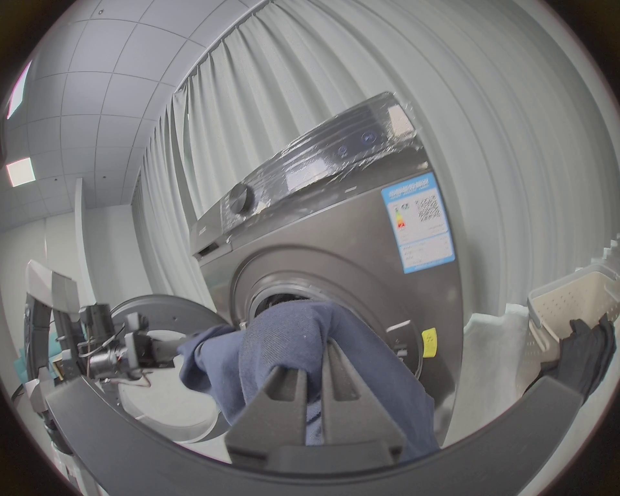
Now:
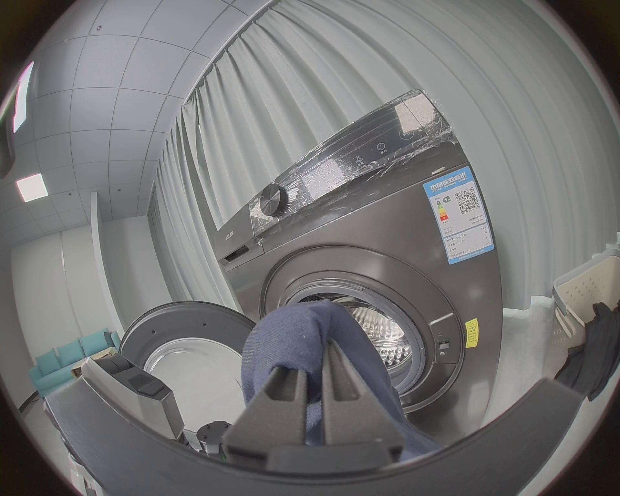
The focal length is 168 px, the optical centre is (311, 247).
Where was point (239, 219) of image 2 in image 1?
[211, 215]
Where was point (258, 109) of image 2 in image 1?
[246, 103]
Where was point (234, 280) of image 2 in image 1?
[207, 277]
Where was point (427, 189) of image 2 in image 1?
[385, 195]
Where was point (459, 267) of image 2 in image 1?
[416, 277]
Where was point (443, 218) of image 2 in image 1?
[400, 225]
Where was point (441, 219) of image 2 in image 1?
[398, 226]
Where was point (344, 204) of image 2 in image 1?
[304, 206]
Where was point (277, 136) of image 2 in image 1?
[263, 132]
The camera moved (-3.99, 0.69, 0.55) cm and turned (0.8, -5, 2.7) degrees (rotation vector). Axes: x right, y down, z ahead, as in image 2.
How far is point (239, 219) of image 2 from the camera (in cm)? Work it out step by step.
In image 1: (211, 215)
Lens distortion: too large to triangulate
Depth: about 38.4 cm
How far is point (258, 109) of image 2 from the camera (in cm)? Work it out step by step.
In image 1: (246, 103)
Lens distortion: too large to triangulate
Depth: about 95.0 cm
